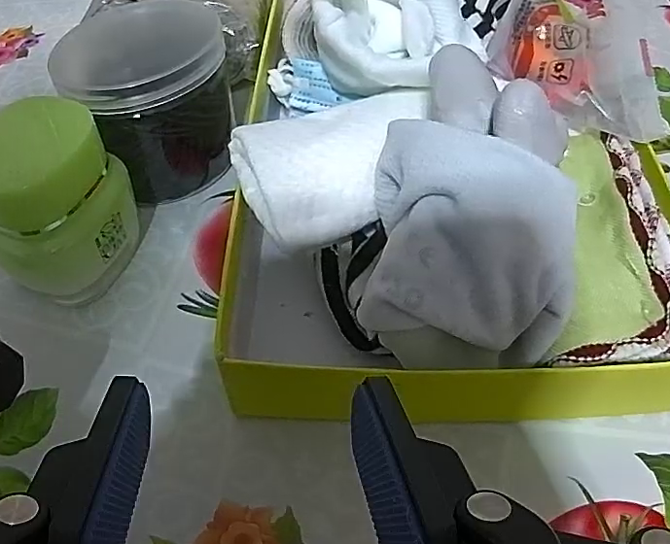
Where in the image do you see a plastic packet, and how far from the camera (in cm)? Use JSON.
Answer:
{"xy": [571, 50], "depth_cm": 21.7}

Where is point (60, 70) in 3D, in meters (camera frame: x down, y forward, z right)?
(-0.075, 0.197, -0.101)

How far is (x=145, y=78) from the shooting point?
0.192m

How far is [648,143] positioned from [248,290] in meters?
0.159

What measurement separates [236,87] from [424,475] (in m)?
0.196

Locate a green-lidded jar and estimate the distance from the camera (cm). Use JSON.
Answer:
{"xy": [46, 195], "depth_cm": 16.5}

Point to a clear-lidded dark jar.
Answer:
(148, 98)

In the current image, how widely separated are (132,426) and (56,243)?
97 mm

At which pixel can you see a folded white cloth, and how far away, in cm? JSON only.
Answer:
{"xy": [308, 166], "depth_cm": 17.8}

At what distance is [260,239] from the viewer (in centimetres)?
21.4

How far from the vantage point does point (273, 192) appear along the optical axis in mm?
174

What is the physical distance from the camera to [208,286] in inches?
8.30

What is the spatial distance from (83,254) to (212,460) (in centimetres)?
8.1

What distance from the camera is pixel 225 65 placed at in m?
0.212

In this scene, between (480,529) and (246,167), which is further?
(246,167)

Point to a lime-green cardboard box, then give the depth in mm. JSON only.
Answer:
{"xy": [454, 394], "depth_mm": 161}

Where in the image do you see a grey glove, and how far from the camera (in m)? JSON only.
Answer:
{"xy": [474, 234], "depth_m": 0.142}

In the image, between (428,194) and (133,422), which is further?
(428,194)

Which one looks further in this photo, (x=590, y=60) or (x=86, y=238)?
(x=590, y=60)

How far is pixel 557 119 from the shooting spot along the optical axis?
14.9 cm

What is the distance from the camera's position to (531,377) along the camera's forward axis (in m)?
0.153

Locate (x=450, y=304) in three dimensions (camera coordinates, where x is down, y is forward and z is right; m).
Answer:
(0.008, 0.149, 0.029)

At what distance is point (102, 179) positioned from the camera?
0.186 metres
